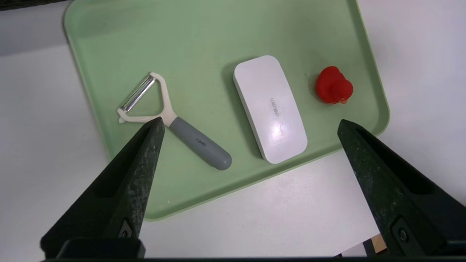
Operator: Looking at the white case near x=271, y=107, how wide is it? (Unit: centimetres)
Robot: Approx. 6.2 cm.
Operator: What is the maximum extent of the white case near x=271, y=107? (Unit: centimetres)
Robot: Approx. 13.0 cm.
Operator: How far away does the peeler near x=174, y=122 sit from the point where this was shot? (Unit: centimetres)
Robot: Approx. 27.1 cm.
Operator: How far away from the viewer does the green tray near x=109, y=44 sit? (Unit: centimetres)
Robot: Approx. 27.4 cm.
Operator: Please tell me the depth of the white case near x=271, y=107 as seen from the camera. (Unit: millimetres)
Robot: Approx. 279 mm.
